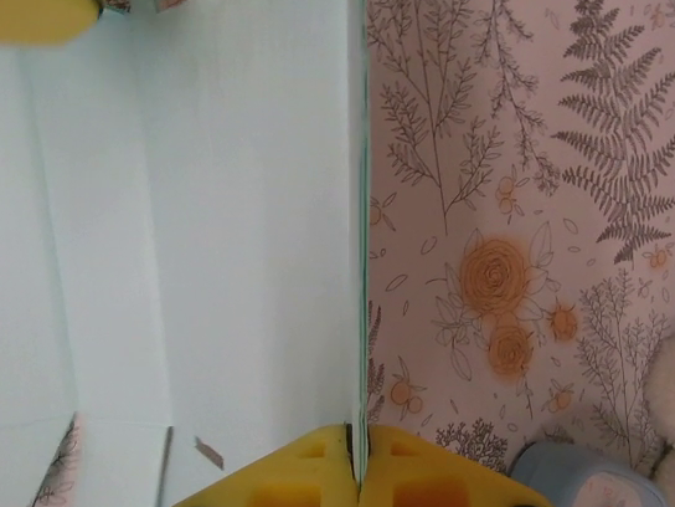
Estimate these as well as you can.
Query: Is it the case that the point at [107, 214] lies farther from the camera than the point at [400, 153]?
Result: No.
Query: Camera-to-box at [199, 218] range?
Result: 17.2 cm.
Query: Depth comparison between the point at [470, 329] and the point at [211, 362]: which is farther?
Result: The point at [470, 329].
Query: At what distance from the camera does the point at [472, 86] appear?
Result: 24.1 cm.
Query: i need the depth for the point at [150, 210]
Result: 18.6 cm.
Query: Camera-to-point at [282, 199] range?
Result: 14.0 cm.
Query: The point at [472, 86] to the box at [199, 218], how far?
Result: 15.2 cm.
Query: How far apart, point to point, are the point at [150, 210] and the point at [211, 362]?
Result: 6.2 cm.
